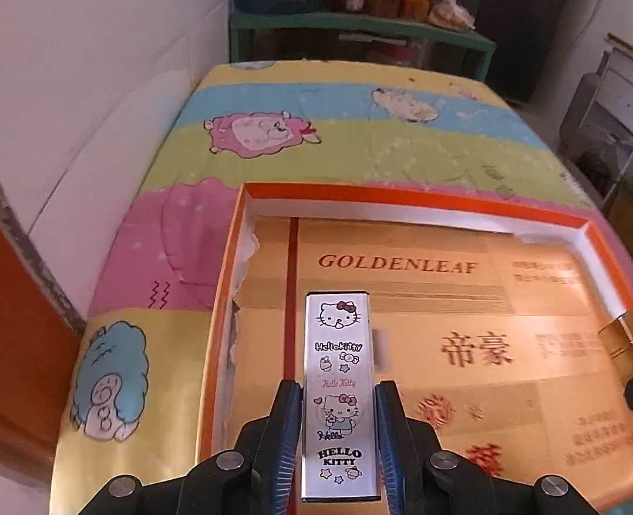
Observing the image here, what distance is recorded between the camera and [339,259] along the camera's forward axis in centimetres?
24.5

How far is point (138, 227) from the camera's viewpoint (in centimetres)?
26.3

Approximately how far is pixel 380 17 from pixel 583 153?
109.5cm

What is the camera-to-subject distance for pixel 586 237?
262 mm

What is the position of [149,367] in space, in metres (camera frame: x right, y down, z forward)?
(-0.096, 0.060, 0.184)

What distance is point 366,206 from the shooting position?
0.858ft

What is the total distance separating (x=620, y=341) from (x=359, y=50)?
175.7 cm

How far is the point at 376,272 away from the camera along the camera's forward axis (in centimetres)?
23.9

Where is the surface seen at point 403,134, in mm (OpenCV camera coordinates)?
(95, -139, 384)

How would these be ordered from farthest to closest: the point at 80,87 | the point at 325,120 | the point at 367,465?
the point at 325,120 > the point at 80,87 > the point at 367,465

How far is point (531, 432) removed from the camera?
165 mm

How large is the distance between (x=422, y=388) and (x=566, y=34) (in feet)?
8.358

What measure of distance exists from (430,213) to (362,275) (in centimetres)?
7.8

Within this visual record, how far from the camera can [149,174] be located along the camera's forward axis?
1.038ft

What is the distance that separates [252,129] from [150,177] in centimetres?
12.1

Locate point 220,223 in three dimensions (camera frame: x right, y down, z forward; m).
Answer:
(-0.072, -0.026, 0.264)

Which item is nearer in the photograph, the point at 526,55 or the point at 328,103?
the point at 328,103

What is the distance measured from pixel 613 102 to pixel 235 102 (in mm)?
1469

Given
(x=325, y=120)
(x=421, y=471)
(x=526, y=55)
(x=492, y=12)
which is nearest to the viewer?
(x=421, y=471)

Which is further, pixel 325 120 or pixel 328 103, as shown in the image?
pixel 328 103

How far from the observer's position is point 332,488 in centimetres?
9.4

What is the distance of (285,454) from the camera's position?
0.084 metres

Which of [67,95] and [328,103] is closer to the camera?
[67,95]
